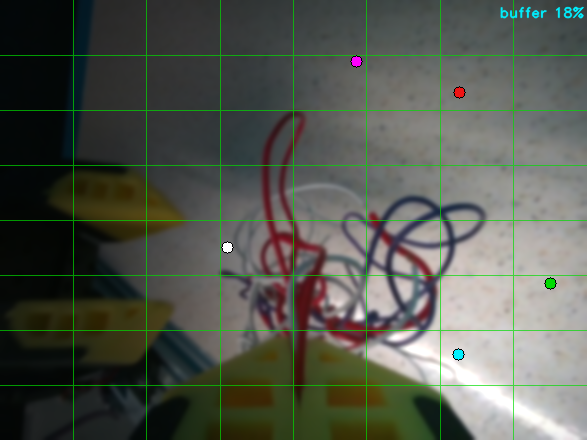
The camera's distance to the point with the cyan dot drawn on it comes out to 219 mm.
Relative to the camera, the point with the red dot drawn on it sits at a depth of 216 mm.
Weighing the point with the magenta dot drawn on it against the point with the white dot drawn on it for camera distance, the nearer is the point with the magenta dot drawn on it.
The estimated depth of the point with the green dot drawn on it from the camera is 189 mm.
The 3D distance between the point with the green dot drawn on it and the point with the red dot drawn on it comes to 121 mm.
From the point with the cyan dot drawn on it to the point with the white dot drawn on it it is 220 mm.
